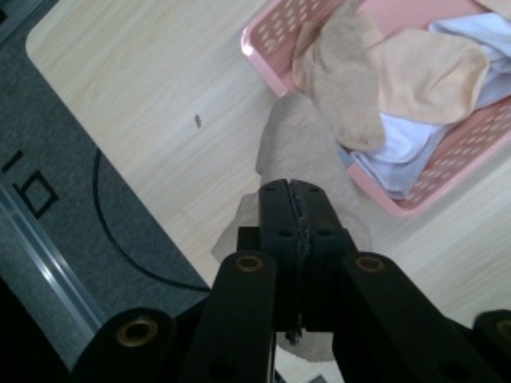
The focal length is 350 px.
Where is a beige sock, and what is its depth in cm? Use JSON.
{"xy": [431, 66], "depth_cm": 32.0}
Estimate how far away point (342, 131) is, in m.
0.33
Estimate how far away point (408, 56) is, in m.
0.33
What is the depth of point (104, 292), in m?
1.09
